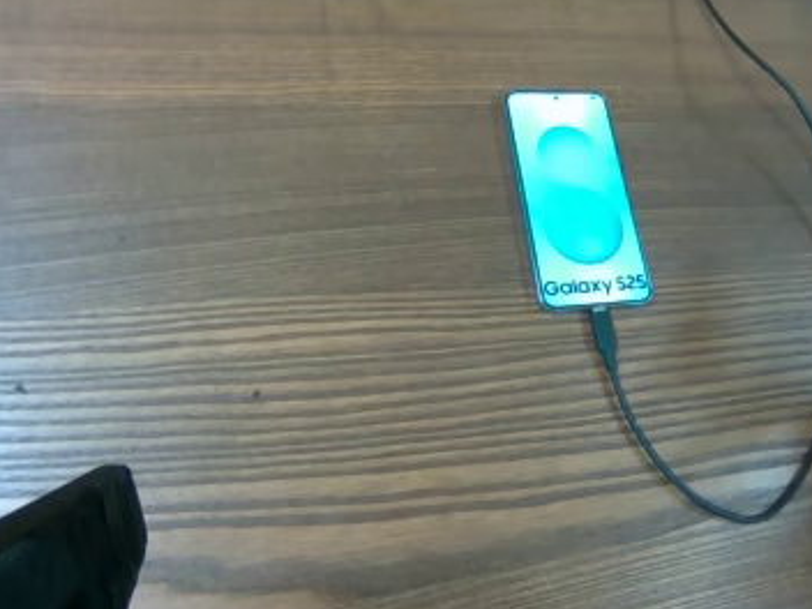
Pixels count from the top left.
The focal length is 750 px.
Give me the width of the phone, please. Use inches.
2.6 inches.
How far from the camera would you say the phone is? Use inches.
17.3 inches.
